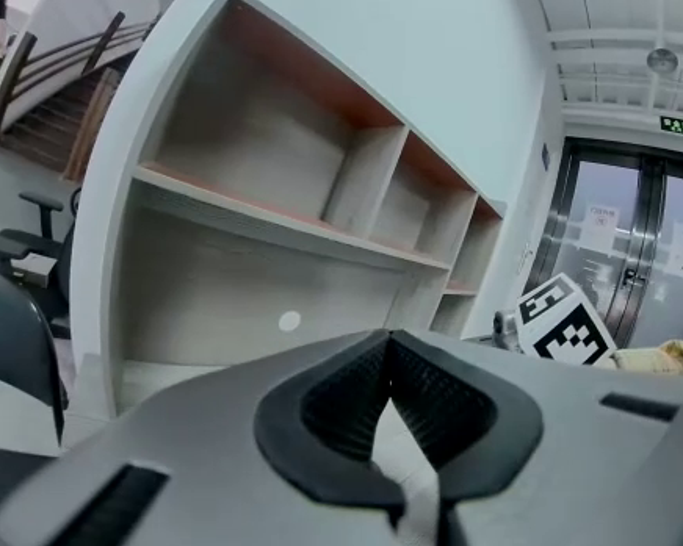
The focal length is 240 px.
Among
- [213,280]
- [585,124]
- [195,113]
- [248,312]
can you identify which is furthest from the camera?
[585,124]

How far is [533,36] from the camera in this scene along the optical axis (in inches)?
24.38

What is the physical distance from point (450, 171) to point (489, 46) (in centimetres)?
66.1

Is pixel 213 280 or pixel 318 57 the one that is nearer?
pixel 318 57

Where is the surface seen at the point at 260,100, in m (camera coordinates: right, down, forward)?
(-0.142, -0.265, 0.315)

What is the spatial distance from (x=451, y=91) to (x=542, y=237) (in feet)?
6.669

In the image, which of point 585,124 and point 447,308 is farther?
point 585,124

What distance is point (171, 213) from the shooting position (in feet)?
1.052

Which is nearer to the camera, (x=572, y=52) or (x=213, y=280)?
(x=213, y=280)

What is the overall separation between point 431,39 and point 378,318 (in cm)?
80.1

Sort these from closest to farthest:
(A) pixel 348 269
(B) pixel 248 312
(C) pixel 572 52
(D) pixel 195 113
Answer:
(D) pixel 195 113 → (B) pixel 248 312 → (A) pixel 348 269 → (C) pixel 572 52

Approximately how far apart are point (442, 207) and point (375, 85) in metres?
0.363

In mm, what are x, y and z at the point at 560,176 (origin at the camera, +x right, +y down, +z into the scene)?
(2136, -869, 1572)

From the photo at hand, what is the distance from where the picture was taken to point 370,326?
2.249 feet

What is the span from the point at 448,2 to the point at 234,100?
27.33 inches

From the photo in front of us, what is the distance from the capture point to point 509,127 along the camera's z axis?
0.745 meters

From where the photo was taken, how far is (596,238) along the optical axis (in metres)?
1.405

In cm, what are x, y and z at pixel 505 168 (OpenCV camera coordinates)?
(73.6, -45.6, 83.0)

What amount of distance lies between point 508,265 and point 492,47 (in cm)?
135.4

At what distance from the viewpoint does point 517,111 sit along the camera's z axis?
0.743 m

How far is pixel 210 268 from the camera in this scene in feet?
1.298

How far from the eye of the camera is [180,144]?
29.3 centimetres

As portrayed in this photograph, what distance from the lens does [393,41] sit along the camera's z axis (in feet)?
1.181
